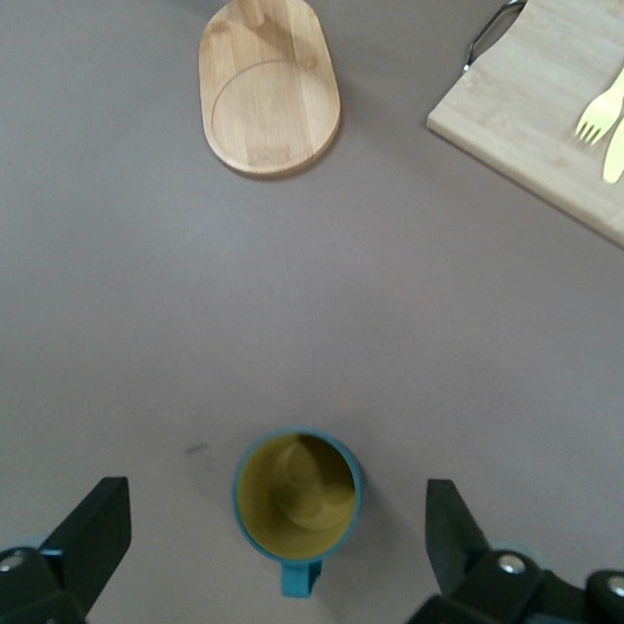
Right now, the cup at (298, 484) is twenty-six centimetres from the gripper tips.
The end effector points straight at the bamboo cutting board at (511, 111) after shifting nineteen centimetres right and twenty-two centimetres up.
